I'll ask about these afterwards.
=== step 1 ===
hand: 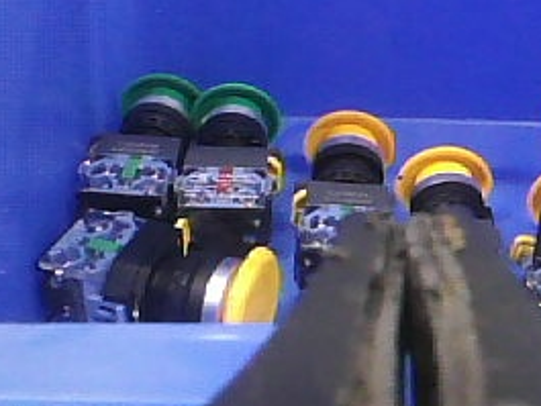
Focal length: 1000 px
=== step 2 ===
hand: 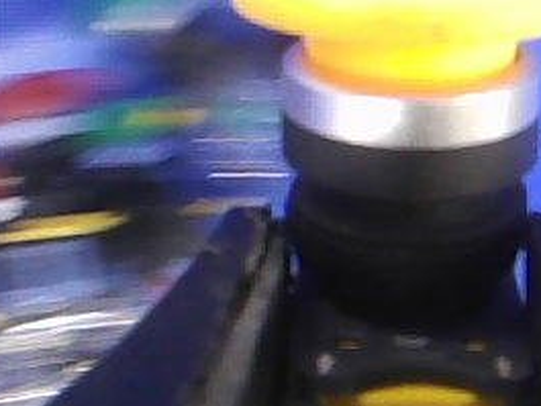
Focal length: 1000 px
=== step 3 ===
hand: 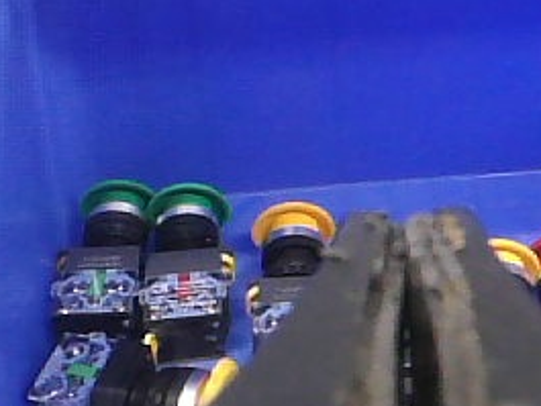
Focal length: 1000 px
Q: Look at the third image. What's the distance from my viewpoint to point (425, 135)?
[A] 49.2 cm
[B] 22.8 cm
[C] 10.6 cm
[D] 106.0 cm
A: [A]
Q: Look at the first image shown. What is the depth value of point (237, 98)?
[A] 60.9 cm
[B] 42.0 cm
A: [B]
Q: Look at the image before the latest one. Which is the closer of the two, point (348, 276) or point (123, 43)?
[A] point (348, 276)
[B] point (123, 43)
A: [A]
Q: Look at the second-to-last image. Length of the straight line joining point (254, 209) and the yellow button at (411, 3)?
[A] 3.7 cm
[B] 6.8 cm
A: [A]
